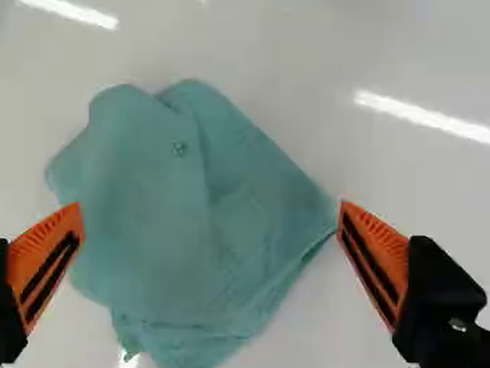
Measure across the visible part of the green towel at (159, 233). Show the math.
Physical size ≈ 18.4 cm
Opposite edges: (95, 299), (259, 131)
Apparent size = sqrt((259 - 95)^2 + (299 - 131)^2) = 235 px
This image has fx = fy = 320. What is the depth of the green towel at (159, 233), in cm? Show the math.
Depth = focal length * physical size / apparent size = 320 * 18.4 / 235 = 25.1 cm
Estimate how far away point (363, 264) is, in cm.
14.9
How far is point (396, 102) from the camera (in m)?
0.296
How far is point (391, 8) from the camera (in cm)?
30.9
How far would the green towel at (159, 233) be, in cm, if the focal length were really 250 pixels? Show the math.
Depth = focal length * physical size / apparent size = 250 * 18.4 / 235 = 19.6 cm
